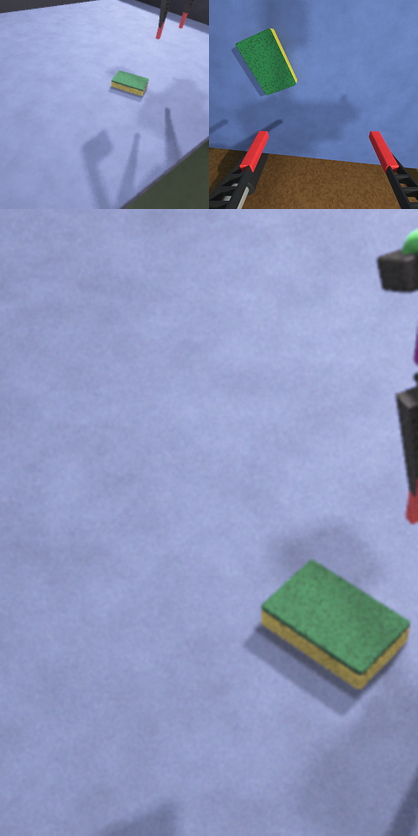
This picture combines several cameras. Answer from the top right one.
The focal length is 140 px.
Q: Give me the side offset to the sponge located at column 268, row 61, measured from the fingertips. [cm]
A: Left by 8.6cm
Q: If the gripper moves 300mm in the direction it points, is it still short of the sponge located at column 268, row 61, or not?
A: Nope
